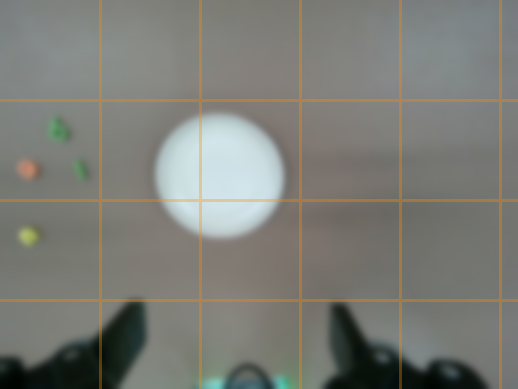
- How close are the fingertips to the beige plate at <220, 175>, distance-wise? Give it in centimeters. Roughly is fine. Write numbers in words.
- thirty-six centimetres
